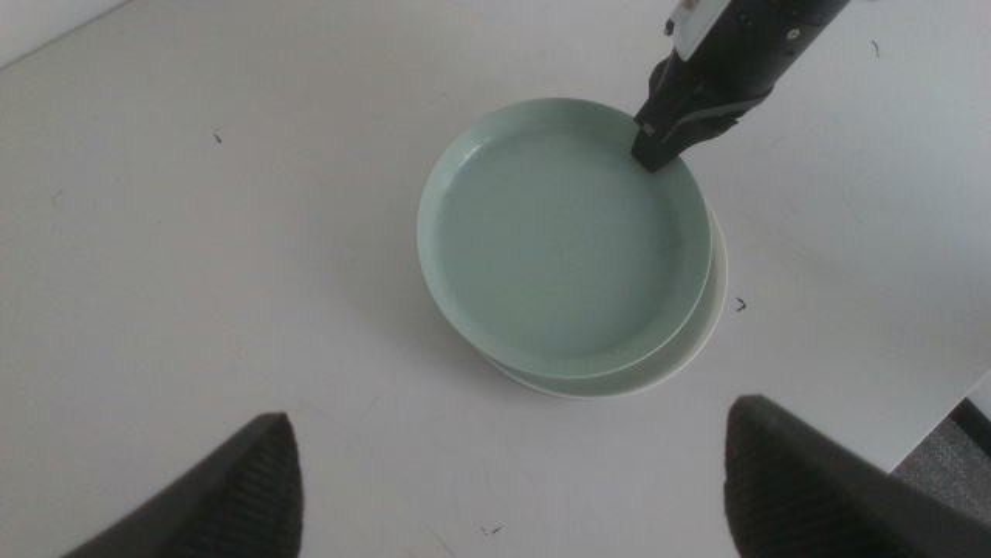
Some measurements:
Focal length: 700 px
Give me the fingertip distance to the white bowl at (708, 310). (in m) 0.339 m
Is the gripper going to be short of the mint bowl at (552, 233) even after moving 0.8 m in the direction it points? no
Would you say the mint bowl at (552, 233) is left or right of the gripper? right
